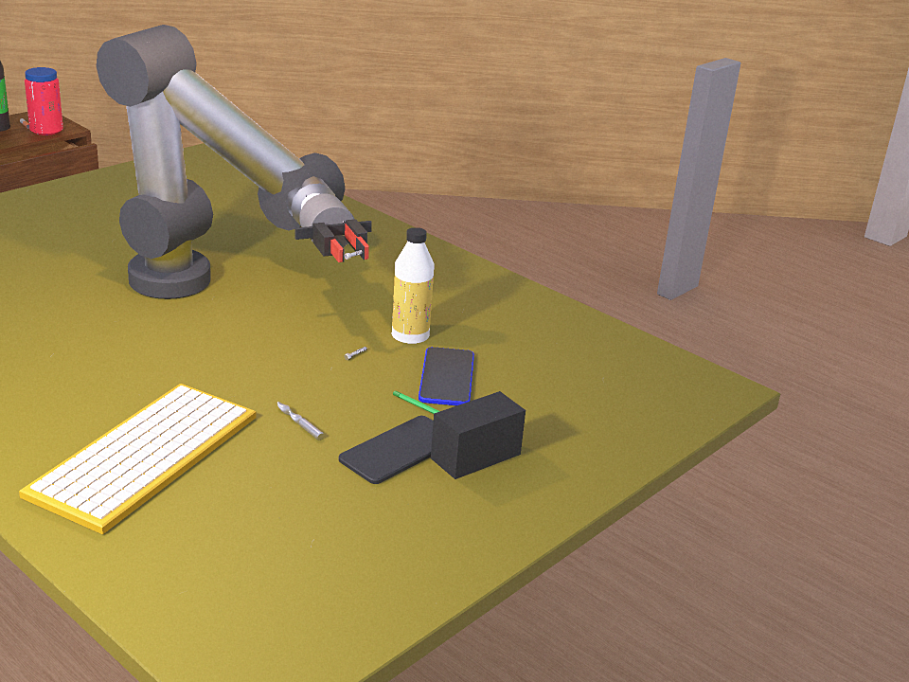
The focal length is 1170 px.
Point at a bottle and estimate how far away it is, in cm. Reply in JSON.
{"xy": [413, 290], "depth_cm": 178.2}
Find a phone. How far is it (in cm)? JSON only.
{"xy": [391, 451], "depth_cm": 155.3}
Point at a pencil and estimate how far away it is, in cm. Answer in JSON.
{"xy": [415, 402], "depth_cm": 166.7}
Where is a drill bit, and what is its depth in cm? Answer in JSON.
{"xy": [301, 421], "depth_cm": 159.5}
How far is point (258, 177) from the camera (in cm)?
189.4
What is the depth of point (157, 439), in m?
1.52
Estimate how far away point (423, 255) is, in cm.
177.0
